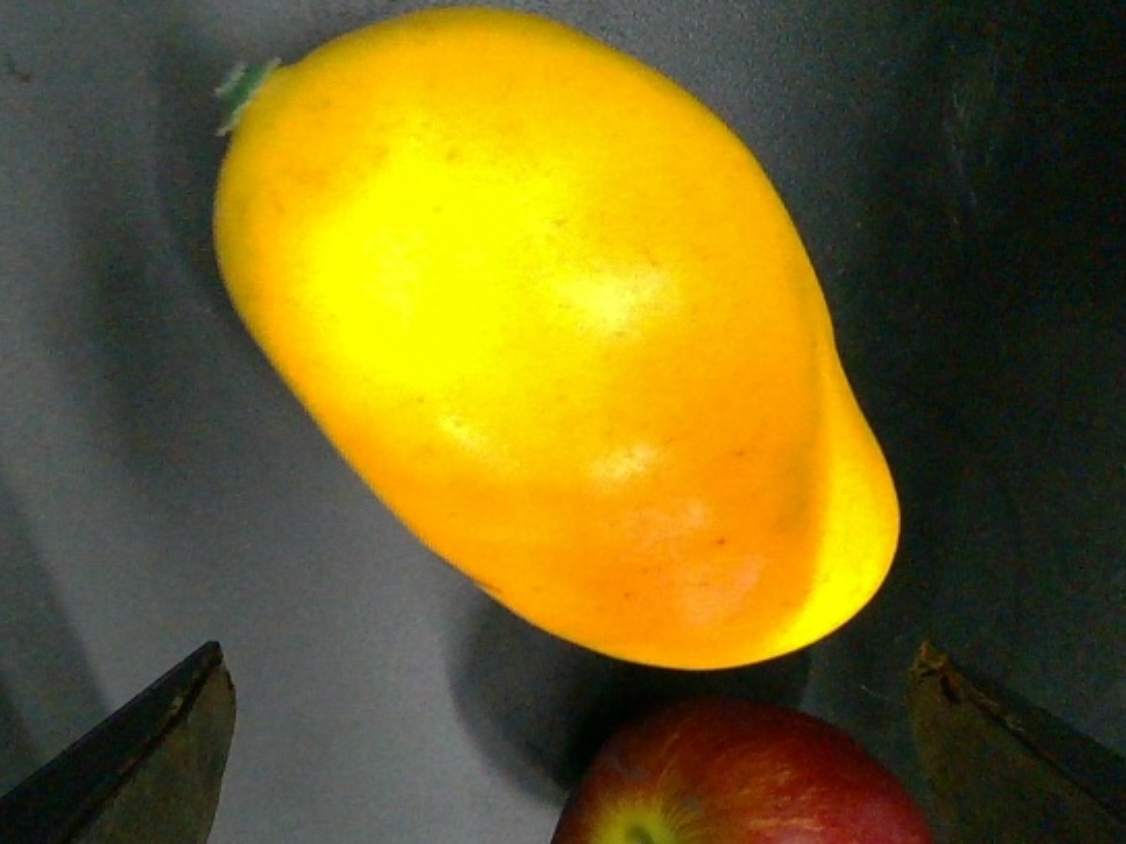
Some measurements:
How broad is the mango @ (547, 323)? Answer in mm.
57 millimeters

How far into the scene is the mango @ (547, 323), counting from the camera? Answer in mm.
82 millimeters

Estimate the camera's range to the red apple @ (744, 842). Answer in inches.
5.3 inches

